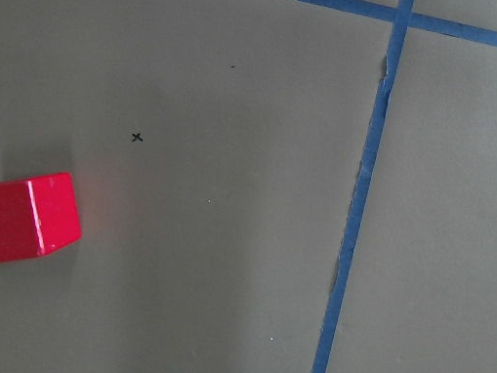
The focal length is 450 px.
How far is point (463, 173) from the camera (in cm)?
32.9
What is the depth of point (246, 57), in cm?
32.0
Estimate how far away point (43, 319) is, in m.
0.334
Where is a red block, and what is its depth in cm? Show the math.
Position in the image: (37, 222)
Edges: (27, 180), (39, 256)
Apparent size = √((39 − 27)² + (256 − 180)²) = 77 px
Actual size ≈ 4.8 cm
Depth = focal length × actual size ÷ apparent size = 450 × 4.8 ÷ 77 = 28.1 cm
